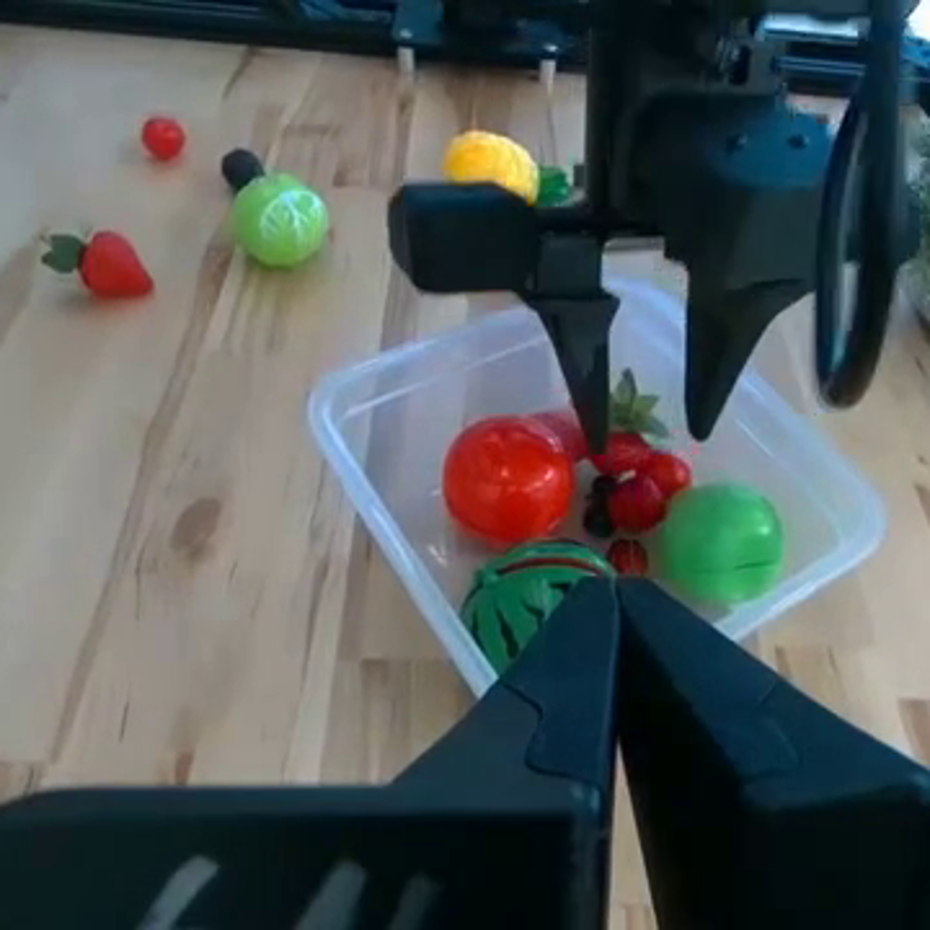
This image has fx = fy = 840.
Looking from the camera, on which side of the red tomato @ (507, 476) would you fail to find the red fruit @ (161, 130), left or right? right
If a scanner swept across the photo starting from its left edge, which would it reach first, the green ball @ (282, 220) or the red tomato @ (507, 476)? the green ball
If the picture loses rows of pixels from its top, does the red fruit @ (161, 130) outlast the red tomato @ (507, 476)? no
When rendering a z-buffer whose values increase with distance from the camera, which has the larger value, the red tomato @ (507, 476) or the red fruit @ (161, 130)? the red fruit
